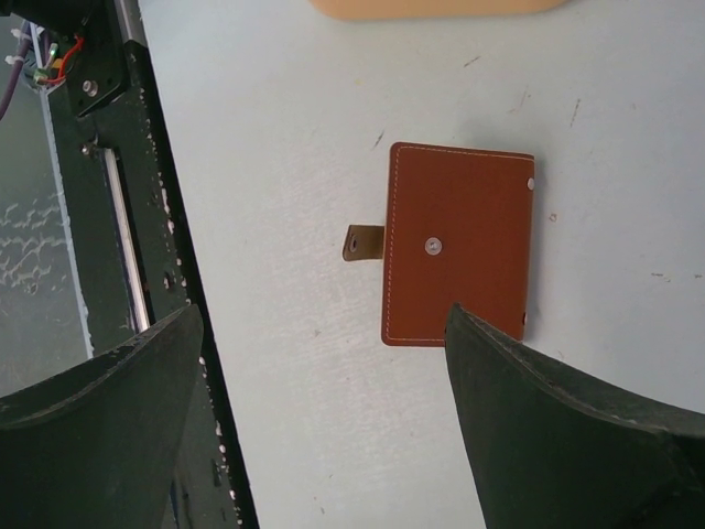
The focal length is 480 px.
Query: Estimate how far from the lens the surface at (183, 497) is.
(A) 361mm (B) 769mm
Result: (A)
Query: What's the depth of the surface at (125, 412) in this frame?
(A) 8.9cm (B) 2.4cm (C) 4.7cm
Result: (A)
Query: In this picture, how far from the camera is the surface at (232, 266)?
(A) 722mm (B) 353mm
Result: (B)
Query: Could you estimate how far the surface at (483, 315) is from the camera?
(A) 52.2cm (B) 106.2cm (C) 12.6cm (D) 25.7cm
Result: (D)
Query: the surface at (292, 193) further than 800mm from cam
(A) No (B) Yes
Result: (A)
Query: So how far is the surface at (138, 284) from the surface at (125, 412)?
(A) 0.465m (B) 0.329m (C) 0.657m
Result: (B)
